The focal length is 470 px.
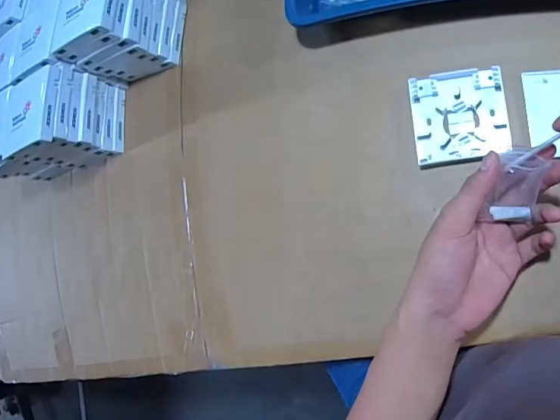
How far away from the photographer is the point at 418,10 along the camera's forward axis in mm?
441

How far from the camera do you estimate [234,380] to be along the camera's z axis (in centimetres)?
136.9

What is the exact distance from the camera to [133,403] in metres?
1.559

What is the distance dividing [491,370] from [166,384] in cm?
136.4

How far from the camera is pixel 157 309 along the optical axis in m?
0.561

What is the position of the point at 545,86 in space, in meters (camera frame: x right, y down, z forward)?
(0.231, -0.127, 0.377)

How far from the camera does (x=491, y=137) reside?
0.396 m

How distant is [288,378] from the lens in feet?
4.231

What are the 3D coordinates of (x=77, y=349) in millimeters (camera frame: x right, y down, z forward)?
(-316, 175, 632)

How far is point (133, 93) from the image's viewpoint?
59.8 centimetres

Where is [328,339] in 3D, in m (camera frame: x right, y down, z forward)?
(0.047, 0.131, 0.465)

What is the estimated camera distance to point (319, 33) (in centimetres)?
47.7

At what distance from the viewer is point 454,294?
1.082ft
